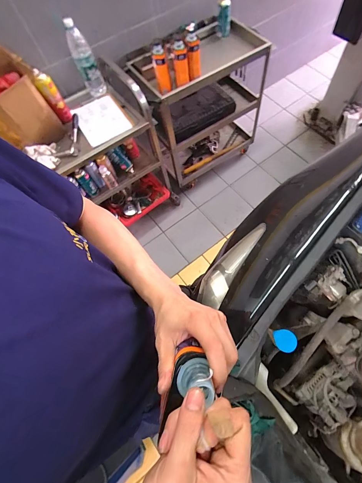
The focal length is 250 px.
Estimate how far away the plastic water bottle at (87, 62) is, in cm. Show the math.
Edges: (64, 17), (102, 96)
Actual size ≈ 41.6 cm
Size in the image = √((102 − 64)² + (96 − 17)²) = 88 px
Depth = focal length × actual size ÷ size in the image = 250 × 41.6 ÷ 88 = 118.2 cm
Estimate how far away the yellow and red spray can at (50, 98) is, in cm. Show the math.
Edges: (33, 69), (71, 121)
Actual size ≈ 29.3 cm
Size in the image = √((71 − 33)² + (121 − 69)²) = 64 px
Depth = focal length × actual size ÷ size in the image = 250 × 29.3 ÷ 64 = 114.5 cm
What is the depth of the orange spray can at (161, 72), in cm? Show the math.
Edges: (155, 44), (166, 93)
Actual size ≈ 23.1 cm
Size in the image = √((166 − 155)² + (93 − 44)²) = 50 px
Depth = focal length × actual size ÷ size in the image = 250 × 23.1 ÷ 50 = 115.5 cm
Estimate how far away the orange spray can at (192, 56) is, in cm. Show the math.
Edges: (191, 33), (196, 78)
Actual size ≈ 21.9 cm
Size in the image = √((196 − 191)² + (78 − 33)²) = 45 px
Depth = focal length × actual size ÷ size in the image = 250 × 21.9 ÷ 45 = 121.7 cm
